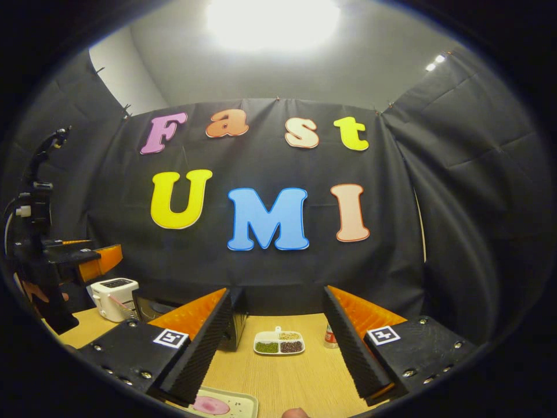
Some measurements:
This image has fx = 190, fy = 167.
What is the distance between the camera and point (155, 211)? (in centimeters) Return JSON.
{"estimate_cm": 76.8}
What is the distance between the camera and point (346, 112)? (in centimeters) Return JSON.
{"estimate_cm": 104.3}
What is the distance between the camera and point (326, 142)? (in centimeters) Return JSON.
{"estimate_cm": 93.2}
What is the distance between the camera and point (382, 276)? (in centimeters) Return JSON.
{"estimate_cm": 73.6}
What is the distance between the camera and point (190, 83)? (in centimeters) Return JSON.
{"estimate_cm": 164.6}
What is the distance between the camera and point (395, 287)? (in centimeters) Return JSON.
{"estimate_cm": 70.5}
